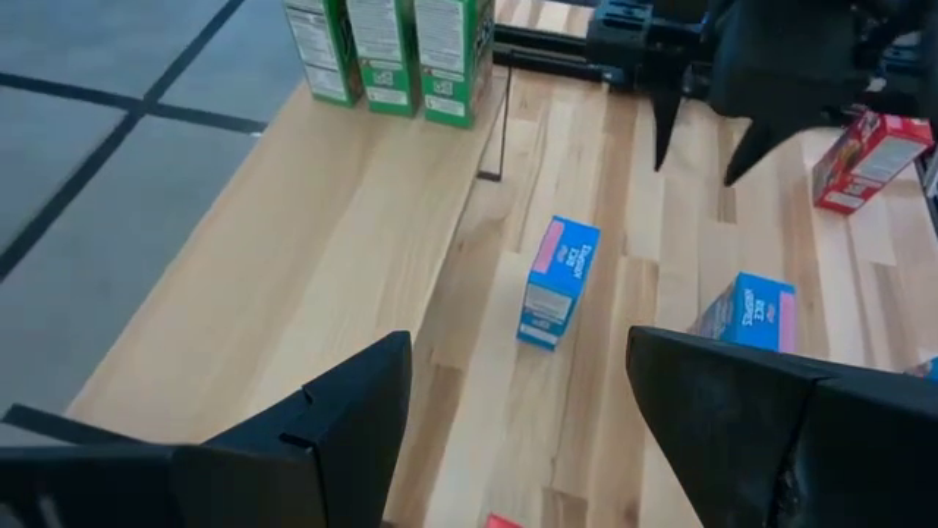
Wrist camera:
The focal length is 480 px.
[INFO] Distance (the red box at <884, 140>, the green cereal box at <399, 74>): 50.2 centimeters
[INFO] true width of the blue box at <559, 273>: 4.4 centimeters
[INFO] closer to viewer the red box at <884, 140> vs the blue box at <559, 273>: the blue box
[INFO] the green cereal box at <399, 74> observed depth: 39.6 centimeters
